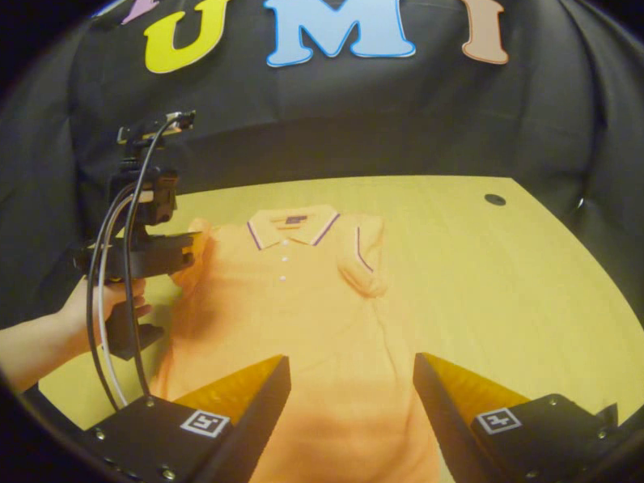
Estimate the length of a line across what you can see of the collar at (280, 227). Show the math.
Real span ≈ 14.6 cm
Opposite edges: (249, 231), (332, 223)
Span in pixels = √((332 - 249)² + (231 - 223)²) = 83 px
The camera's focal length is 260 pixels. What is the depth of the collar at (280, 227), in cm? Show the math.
Depth = focal length · real span / span in pixels = 260 · 14.6 / 83 = 45.7 cm
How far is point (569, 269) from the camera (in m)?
0.325
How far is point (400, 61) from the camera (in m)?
0.438
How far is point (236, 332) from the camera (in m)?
0.264
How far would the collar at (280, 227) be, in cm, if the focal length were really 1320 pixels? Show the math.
Depth = focal length · real span / span in pixels = 1320 · 14.6 / 83 = 232.2 cm
